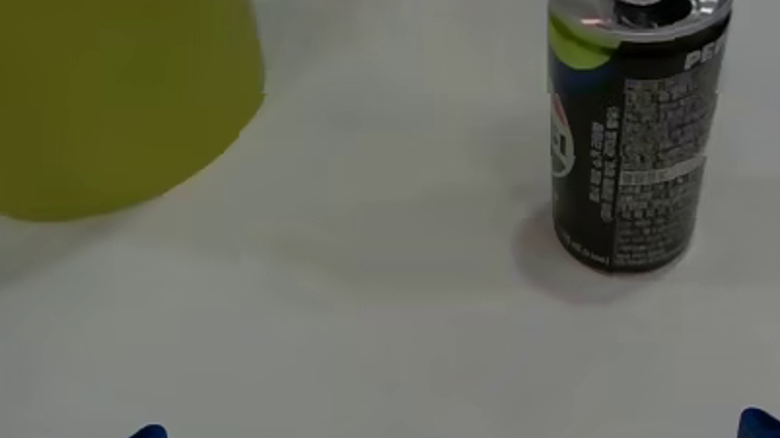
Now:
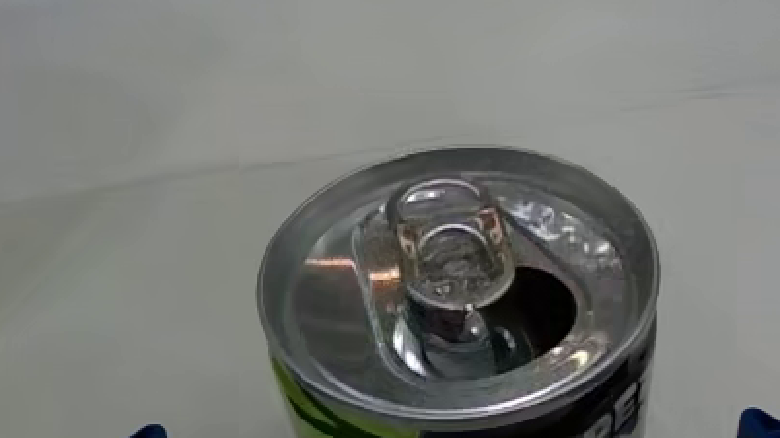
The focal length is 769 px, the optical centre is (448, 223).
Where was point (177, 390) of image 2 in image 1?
[437, 103]
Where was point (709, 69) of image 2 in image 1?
out of view
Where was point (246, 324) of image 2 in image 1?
[478, 70]
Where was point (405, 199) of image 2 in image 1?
out of view
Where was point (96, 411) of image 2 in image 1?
[387, 110]
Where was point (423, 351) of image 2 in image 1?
[620, 18]
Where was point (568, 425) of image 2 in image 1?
[680, 49]
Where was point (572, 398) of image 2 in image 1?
[684, 36]
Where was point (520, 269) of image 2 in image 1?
out of view
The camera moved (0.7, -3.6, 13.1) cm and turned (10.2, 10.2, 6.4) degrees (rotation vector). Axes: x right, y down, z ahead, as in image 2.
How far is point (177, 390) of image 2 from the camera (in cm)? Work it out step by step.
Match in image 1: (437, 103)
Lens distortion: small
Corrected for the turn = (437, 103) rotated by (-10.2, -10.2, -6.4) degrees = (293, 250)
Parallax in y = 250 - 390 = -140 px
Pixels from centre = 250 - 223 = 27 px
Depth = (focal length * move down - pixels from centre * move ahead) / parallax = (769 * (-3.6) - 27 * 13.1) / (-140) = (-2768.4 - 353.7) / (-140) = -3122.1 / (-140) = 22.3 cm
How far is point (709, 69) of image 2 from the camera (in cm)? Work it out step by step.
Match in image 1: out of view, so can't triangulate
Estimated depth: about 34.8 cm
